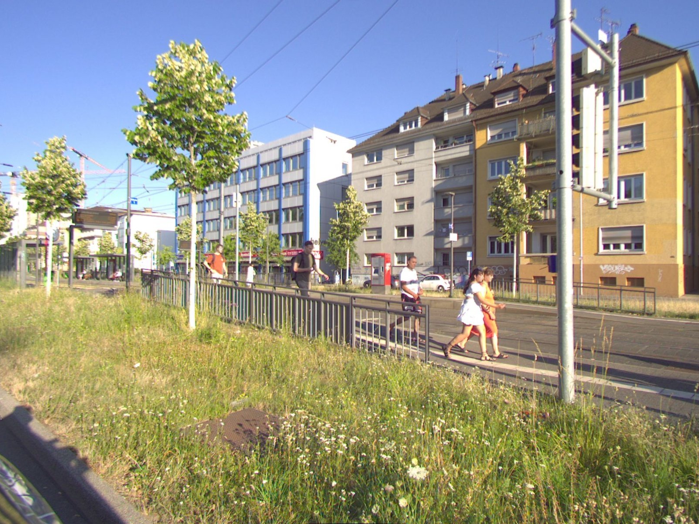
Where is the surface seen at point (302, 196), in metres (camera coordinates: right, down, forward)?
(-5.88, -8.09, 55.41)

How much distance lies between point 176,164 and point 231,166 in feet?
3.22

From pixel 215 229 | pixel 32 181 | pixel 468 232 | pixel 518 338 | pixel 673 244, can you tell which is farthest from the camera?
pixel 215 229

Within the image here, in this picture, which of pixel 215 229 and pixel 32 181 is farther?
pixel 215 229

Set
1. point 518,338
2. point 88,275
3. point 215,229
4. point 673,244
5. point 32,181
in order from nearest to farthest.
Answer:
1. point 518,338
2. point 32,181
3. point 673,244
4. point 88,275
5. point 215,229

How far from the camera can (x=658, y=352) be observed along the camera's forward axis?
759 centimetres

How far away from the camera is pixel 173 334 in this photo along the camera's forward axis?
7898mm

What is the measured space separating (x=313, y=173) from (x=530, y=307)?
143 feet

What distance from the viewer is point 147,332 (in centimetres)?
823

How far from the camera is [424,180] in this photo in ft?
141

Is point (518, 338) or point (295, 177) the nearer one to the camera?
point (518, 338)

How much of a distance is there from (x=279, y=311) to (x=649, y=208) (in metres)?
29.0

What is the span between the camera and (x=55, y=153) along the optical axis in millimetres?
15130

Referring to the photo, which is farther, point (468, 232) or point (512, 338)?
point (468, 232)

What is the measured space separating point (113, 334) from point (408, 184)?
38.5m

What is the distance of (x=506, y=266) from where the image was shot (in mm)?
37031

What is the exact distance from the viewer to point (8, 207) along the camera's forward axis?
72.2ft

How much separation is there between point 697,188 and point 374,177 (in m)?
28.3

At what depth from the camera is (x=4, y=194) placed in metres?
24.9

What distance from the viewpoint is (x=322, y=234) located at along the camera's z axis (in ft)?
186

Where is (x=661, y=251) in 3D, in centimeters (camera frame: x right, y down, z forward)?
(1995, -68, 2756)

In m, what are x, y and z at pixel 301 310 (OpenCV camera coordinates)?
(-0.86, 0.85, 7.81)

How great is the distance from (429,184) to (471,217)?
5.58 m
